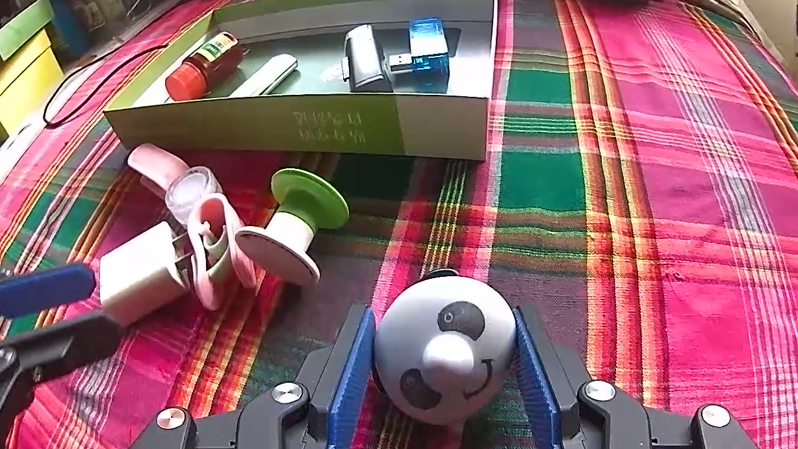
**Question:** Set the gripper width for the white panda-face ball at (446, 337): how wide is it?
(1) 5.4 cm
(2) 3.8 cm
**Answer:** 2

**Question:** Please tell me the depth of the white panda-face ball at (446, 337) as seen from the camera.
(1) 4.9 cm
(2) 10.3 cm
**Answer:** 2

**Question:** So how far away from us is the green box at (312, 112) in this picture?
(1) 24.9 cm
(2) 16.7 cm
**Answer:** 2

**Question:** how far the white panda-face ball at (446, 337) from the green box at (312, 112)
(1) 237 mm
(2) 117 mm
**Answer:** 2

